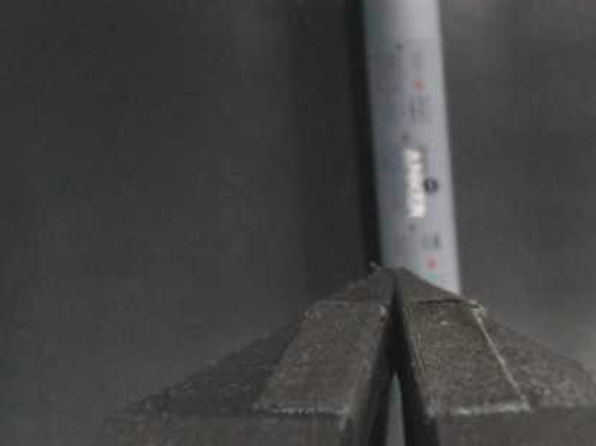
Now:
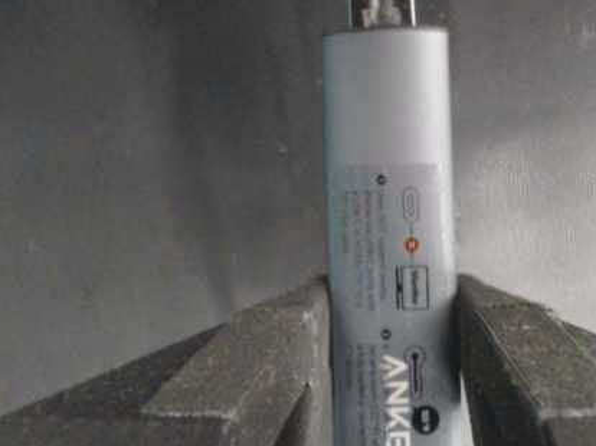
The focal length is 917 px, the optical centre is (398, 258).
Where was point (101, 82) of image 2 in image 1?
out of view
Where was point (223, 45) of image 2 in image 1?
out of view
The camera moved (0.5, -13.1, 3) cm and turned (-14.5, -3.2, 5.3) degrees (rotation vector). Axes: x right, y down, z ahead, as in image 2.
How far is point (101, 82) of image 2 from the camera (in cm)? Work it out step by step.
Match in image 1: out of view, so can't triangulate
Depth by eye: about 21.4 cm
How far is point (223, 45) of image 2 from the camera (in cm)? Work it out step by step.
Match in image 1: out of view, so can't triangulate
Depth by eye: about 21.2 cm
